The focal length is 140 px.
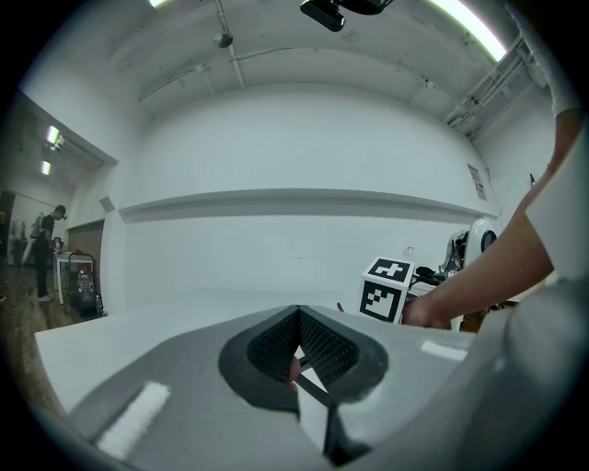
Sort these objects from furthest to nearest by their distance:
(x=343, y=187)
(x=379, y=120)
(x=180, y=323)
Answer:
(x=379, y=120)
(x=343, y=187)
(x=180, y=323)

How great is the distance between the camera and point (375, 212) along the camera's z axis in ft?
3.477

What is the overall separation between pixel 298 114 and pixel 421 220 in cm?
153.4

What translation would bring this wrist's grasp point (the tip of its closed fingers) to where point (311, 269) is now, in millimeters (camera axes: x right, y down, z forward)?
(111, 199, 908)

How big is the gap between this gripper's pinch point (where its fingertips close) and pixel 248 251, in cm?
99.8

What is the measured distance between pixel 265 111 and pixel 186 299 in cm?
164.6

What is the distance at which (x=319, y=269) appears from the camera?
1.016 m

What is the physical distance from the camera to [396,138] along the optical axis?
1.023 m

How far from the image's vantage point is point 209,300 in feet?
2.113

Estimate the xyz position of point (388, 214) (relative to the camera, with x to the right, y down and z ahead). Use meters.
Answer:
(0.801, -0.178, 1.057)

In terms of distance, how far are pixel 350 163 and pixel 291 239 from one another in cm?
75.4

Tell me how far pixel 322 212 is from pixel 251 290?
809mm

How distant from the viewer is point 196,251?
1.034m

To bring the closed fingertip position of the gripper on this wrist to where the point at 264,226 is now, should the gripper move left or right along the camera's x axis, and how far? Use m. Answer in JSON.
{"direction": "left", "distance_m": 0.248}

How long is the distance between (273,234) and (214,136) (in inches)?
42.87

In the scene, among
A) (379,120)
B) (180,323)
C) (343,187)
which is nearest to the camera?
(180,323)

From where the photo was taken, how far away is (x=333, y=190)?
3.133 ft

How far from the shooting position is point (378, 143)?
3.298ft

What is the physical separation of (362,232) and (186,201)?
1520mm

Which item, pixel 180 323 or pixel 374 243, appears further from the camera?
pixel 374 243

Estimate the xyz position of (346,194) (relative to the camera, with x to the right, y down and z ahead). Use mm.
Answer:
(386, -312, 997)

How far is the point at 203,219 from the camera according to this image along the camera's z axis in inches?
42.14

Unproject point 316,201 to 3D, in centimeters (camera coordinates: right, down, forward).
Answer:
(16.2, -27.4, 107.4)

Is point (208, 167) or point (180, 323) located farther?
point (208, 167)

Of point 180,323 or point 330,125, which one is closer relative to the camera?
point 180,323

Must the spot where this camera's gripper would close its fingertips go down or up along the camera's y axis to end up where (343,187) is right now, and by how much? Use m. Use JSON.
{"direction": "up", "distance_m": 0.401}

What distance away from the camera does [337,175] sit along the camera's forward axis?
952 mm
